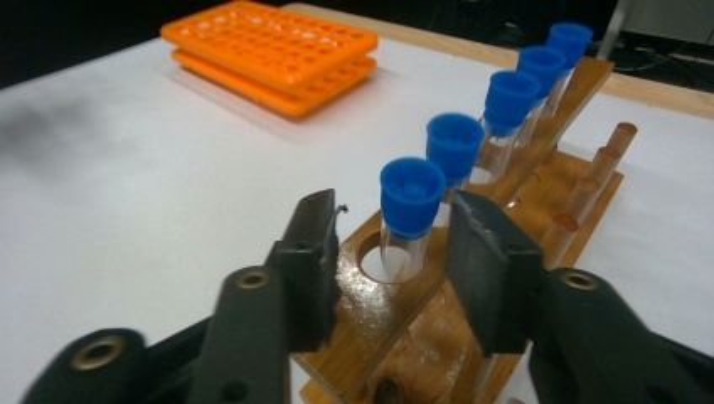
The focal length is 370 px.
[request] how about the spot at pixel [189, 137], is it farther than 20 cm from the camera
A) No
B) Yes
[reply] B)
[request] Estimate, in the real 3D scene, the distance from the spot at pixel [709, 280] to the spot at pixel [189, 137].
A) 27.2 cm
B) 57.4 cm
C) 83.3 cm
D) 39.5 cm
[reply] D)
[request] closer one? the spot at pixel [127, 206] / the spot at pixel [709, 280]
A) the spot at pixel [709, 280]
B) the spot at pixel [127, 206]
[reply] A)
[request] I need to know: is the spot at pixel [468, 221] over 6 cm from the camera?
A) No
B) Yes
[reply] B)
